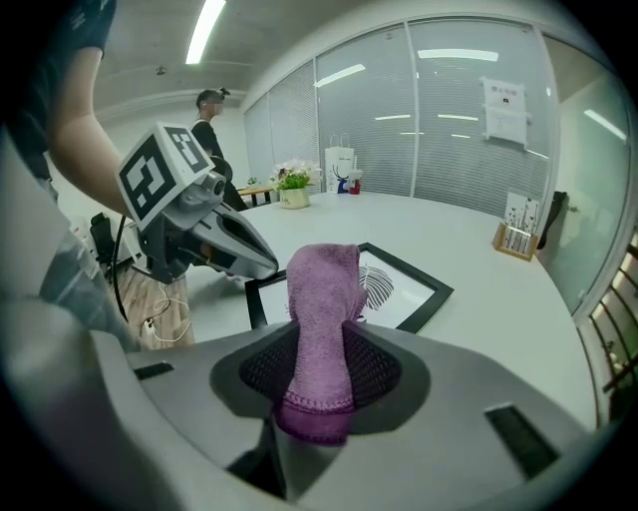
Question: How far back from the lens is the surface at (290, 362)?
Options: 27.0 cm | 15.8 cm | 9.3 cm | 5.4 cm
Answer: 9.3 cm

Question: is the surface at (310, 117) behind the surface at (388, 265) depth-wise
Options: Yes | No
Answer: Yes

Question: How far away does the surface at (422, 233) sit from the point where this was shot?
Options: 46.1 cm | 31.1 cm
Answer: 31.1 cm

